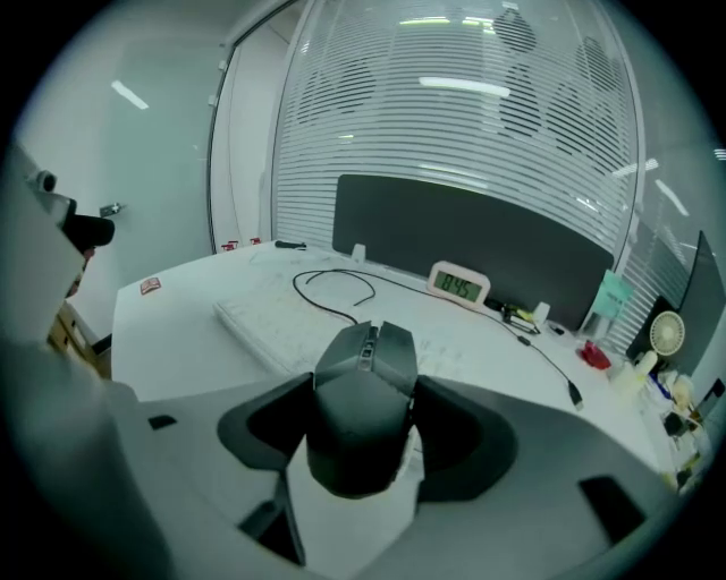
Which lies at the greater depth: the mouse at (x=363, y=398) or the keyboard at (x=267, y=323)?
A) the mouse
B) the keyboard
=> B
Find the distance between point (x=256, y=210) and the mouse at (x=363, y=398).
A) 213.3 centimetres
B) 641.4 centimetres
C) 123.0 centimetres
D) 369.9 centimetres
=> A
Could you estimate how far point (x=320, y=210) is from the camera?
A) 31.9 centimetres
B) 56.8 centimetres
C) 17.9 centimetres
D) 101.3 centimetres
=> B
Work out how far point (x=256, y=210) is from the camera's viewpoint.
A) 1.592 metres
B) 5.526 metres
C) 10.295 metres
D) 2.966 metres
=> A
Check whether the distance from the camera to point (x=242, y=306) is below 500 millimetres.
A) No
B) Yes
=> B
